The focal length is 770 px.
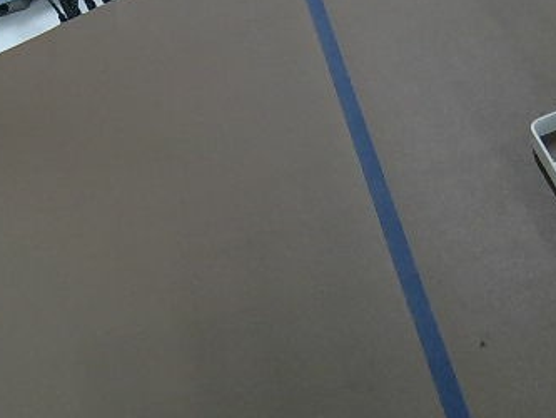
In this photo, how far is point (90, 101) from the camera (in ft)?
1.744

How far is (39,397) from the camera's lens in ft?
1.379

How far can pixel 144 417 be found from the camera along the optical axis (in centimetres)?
39.4

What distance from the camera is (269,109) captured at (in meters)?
0.476

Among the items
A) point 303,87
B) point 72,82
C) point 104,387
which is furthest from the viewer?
point 72,82

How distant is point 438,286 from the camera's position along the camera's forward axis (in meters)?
0.384

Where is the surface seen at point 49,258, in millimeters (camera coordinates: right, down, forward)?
(-143, 31, 470)

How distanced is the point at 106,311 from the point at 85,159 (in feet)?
0.386

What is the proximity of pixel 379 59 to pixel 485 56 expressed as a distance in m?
0.059

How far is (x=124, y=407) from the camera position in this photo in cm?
40.1

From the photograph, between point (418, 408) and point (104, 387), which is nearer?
point (418, 408)

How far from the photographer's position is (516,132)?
1.364ft

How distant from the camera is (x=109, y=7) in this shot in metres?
0.577

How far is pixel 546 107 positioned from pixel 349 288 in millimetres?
139

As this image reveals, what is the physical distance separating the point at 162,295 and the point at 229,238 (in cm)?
5.0

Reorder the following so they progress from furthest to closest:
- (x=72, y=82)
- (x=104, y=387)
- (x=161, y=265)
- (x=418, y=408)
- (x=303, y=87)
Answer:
(x=72, y=82) > (x=303, y=87) > (x=161, y=265) > (x=104, y=387) > (x=418, y=408)

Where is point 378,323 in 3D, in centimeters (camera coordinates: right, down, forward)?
(4.8, 5.6, 38.4)

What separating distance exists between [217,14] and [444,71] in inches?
6.66

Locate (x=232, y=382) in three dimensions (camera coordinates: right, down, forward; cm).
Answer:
(-2.3, 8.8, 39.0)

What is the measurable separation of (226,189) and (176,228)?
0.122 ft

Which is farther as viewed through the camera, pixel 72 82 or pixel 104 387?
pixel 72 82

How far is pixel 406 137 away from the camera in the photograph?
434 millimetres

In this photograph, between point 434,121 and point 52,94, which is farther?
point 52,94
